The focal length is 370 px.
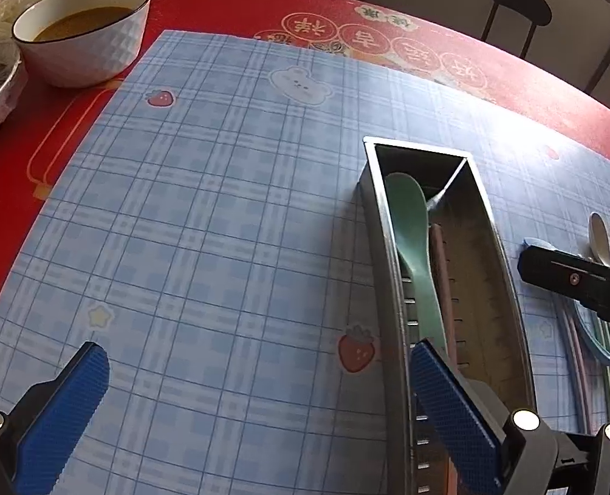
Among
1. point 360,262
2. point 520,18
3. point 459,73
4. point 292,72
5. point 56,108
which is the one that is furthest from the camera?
point 520,18

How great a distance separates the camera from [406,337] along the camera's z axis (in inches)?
7.58

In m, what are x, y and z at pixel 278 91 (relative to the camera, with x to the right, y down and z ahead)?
(-0.023, -0.150, 0.337)

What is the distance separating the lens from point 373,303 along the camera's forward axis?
0.802 ft

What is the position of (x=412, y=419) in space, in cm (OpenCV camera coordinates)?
(5.7, 8.7, 17.1)

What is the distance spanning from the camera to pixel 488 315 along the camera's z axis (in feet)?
0.78

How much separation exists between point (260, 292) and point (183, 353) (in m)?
0.06

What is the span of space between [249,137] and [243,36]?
0.18 metres

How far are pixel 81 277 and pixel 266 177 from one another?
15.3 cm

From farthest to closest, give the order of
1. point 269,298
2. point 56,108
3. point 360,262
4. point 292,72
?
point 292,72 → point 56,108 → point 360,262 → point 269,298

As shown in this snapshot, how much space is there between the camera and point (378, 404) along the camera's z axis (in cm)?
21.1

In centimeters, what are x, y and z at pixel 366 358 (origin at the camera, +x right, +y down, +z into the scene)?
(4.0, 6.9, 22.5)

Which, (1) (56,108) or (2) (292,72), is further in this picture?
(2) (292,72)

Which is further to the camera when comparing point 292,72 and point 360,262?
point 292,72

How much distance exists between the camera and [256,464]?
0.18 meters

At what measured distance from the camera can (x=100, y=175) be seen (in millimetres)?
254

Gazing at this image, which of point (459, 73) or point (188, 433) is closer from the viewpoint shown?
point (188, 433)

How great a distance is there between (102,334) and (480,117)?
0.43 metres

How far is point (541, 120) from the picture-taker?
42.6 centimetres

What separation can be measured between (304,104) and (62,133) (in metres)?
0.23

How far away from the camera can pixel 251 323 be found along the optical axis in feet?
0.73

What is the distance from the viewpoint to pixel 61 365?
183 mm

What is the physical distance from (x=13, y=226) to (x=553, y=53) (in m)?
1.67
